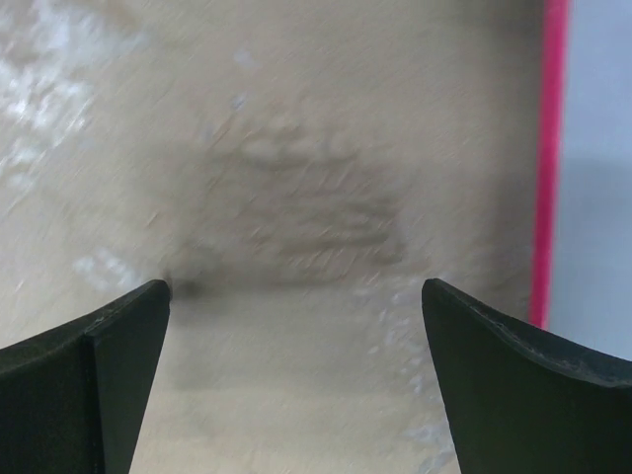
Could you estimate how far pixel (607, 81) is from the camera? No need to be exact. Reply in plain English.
158 mm or so.

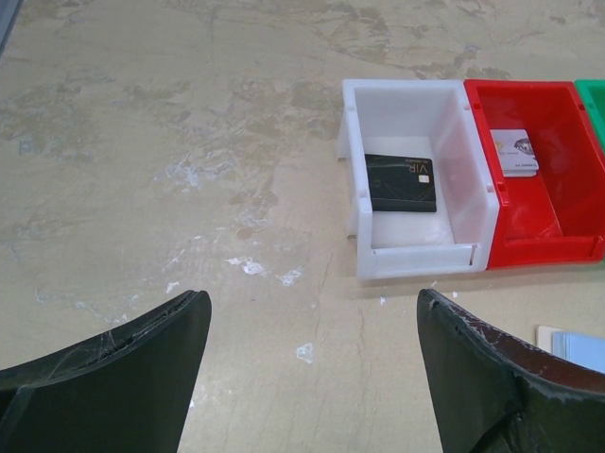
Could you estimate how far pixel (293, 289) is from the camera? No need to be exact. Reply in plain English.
374 mm or so.

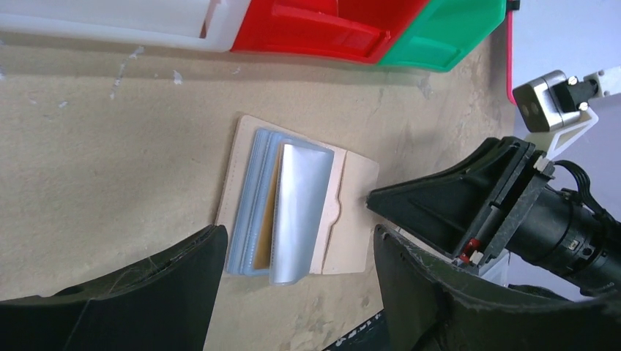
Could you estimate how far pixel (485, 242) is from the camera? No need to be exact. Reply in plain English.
231 mm or so.

